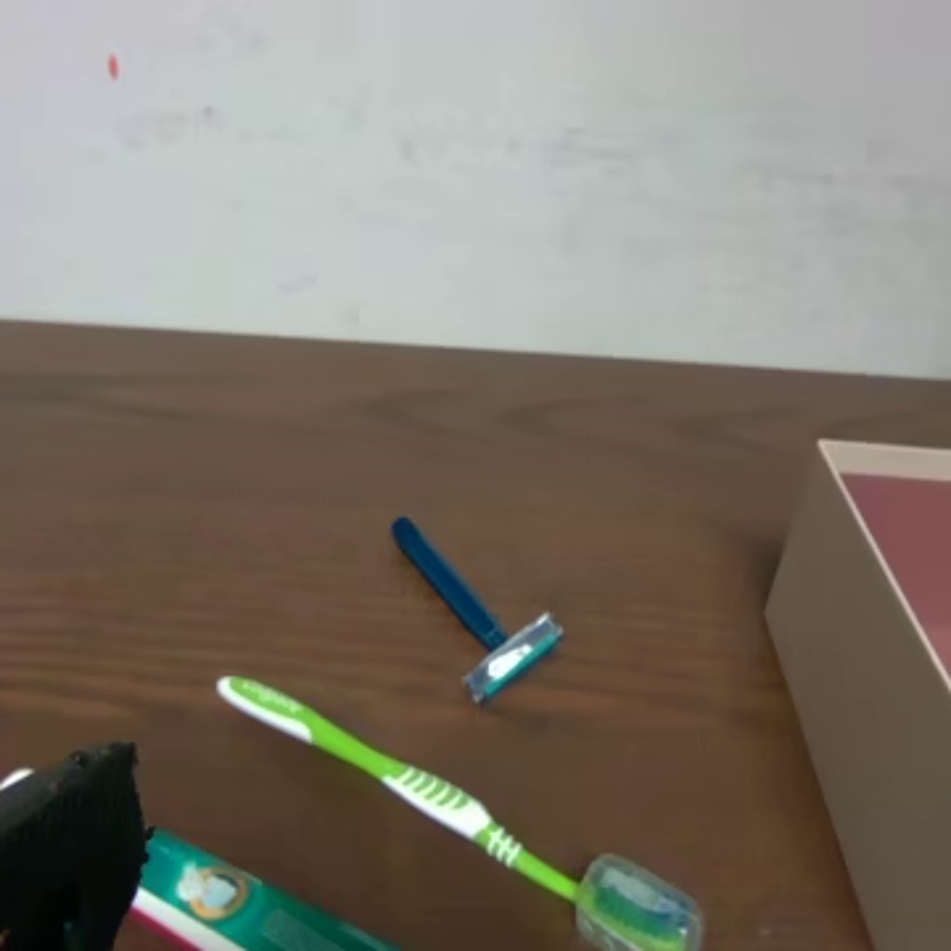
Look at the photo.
Give me the depth of the blue ribbed handle. -> approx. 0.374 m
Would you say the green-and-white toothbrush is less than 0.1 m from the gripper's fingertips? -> no
Left/right offset of the blue ribbed handle with respect to the end effector? -> 0.037 m to the left
